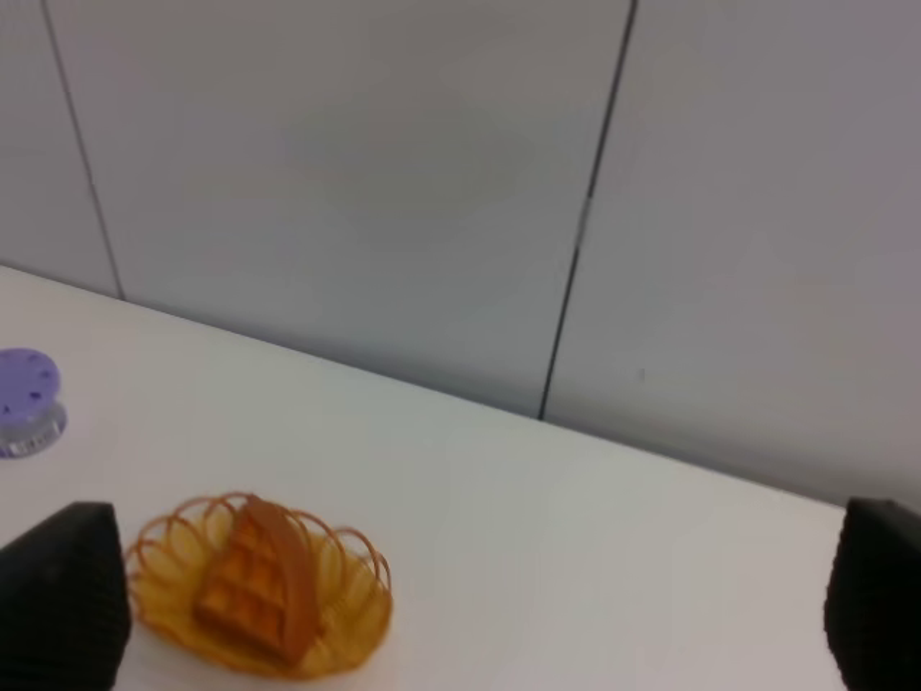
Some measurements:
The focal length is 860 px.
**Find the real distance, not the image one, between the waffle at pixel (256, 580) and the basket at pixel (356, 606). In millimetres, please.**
~72 mm

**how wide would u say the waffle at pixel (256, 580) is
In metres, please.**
~0.071 m

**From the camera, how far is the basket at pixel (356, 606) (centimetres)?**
~58.4 cm

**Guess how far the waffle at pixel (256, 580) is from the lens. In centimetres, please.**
~55.1 cm

